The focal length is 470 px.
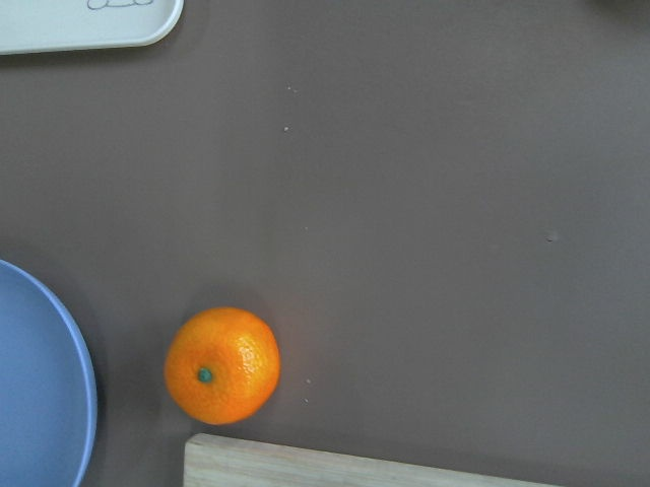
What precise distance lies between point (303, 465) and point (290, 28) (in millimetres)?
302

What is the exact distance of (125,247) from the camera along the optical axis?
0.361 meters

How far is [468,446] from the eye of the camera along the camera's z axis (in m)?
0.299

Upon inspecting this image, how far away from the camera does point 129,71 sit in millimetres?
367

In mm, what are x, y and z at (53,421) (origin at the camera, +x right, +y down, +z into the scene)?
(-210, 139, 360)

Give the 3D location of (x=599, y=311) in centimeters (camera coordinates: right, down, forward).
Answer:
(16.7, 4.3, 28.6)

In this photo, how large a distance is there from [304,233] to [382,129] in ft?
0.294

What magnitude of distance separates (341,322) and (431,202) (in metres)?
0.101

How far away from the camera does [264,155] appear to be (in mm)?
339

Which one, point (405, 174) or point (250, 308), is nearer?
point (405, 174)

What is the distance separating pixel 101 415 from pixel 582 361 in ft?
1.122

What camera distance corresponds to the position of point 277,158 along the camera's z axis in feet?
1.104

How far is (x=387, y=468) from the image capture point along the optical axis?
29.5 centimetres

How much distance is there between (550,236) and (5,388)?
0.421 meters

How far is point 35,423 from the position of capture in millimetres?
365

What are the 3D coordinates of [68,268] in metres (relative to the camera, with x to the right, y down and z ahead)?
(-0.204, 0.021, 0.372)

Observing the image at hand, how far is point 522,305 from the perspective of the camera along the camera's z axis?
296mm

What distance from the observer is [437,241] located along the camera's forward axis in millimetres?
309

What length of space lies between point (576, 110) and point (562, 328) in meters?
0.137

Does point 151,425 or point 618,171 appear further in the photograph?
point 151,425
